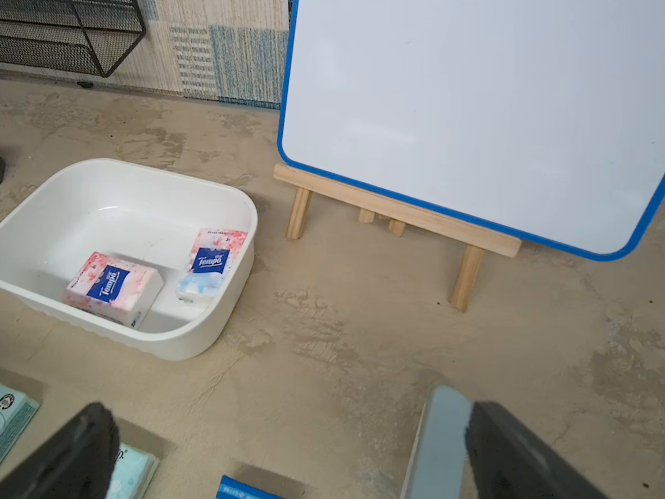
- Tell me the sideways distance I'd have to cover to line up with the white storage box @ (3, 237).
- left 286 mm
- Approach-axis distance from fingertips to the white storage box, please.
- 257 mm
